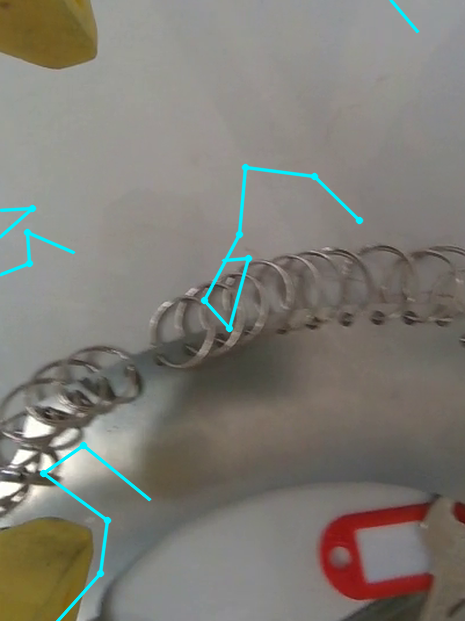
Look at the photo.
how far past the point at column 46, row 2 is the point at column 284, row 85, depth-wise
~0.077 metres.
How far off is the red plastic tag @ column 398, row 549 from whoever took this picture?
~0.136 metres.
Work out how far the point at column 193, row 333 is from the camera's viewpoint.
~0.145 metres.
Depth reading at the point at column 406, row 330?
~0.141 metres.
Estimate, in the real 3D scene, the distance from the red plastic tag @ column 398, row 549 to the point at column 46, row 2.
~0.158 metres.
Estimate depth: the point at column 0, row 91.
~0.155 metres.
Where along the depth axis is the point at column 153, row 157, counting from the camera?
~0.150 metres.
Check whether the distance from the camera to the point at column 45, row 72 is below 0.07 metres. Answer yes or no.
No.
